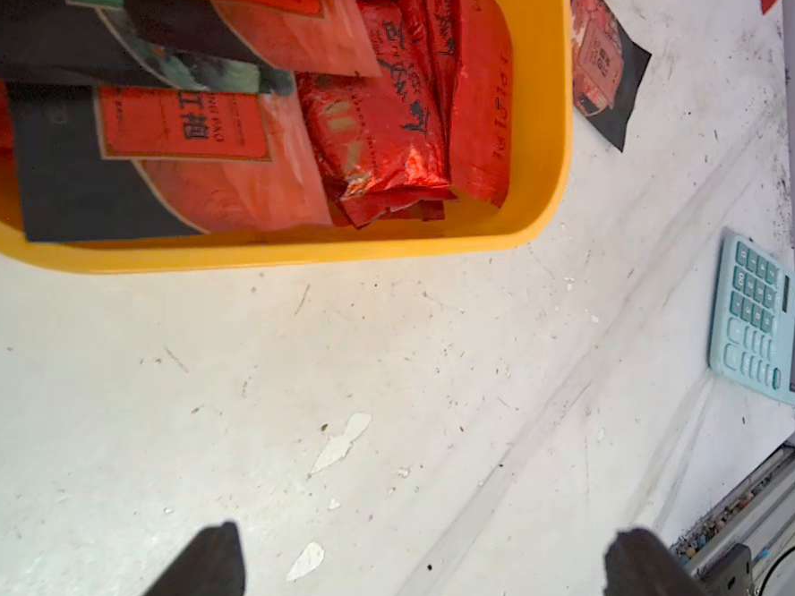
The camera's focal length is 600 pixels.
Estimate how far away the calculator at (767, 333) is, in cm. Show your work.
True span ~ 11.9 cm
Opposite edges: (760, 392), (776, 260)
Span in the image = sqrt((776 - 760)**2 + (392 - 260)**2) = 133 px
Distance from the camera = focal length * true span / span in the image = 600 * 11.9 / 133 = 53.7 cm
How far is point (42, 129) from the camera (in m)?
0.148
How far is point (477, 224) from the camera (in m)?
0.263
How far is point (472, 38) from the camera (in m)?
0.254
